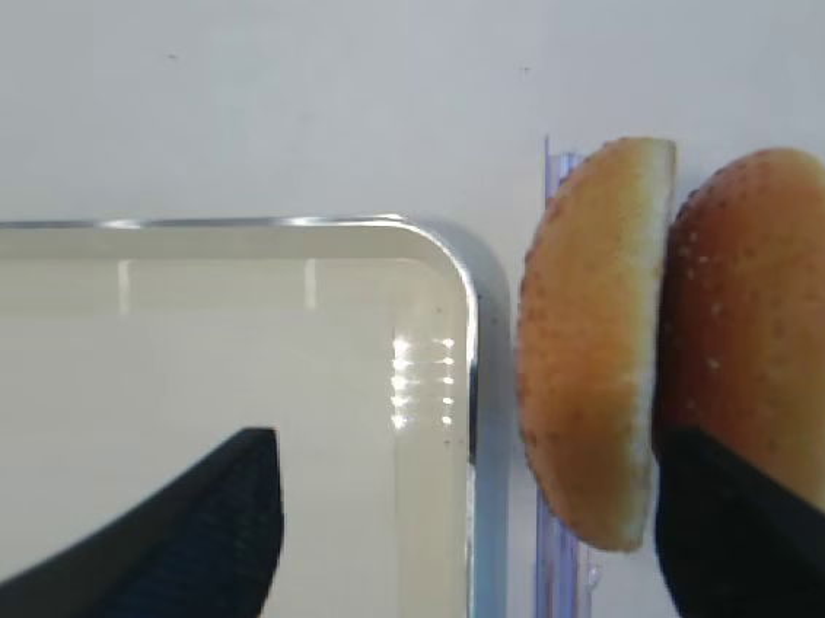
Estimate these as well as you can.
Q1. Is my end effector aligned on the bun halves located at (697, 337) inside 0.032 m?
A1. no

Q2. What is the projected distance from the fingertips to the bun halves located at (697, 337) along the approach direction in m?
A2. about 0.030 m

